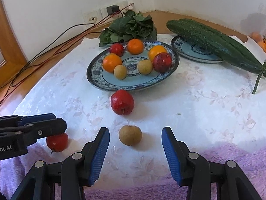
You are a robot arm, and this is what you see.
Can you estimate how wide the round tan-brown fruit at (130, 135) actually is, in centimetres? -> 2.6
How much is the width of the bright red apple at (122, 102), in centimetres? -> 3.0
From the smaller blue-and-white plate at (188, 51), how far is the large blue-and-white patterned plate at (97, 79), in centimetres? -> 19.8
In terms of distance to the camera, which is greater: the round tan-brown fruit at (130, 135) or the smaller blue-and-white plate at (188, 51)? -> smaller blue-and-white plate
Say which is more distant from the camera: the bright red apple at (122, 102) or the large blue-and-white patterned plate at (97, 79). -> large blue-and-white patterned plate
